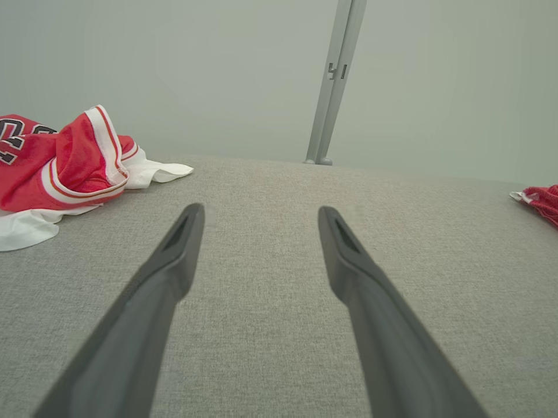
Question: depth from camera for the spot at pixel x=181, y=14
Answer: ~56.9 cm

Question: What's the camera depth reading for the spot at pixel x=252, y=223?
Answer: ~30.6 cm

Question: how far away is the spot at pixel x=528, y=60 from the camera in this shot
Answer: ~76.5 cm

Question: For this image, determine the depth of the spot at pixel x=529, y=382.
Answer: ~21.9 cm

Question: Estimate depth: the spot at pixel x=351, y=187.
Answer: ~42.1 cm

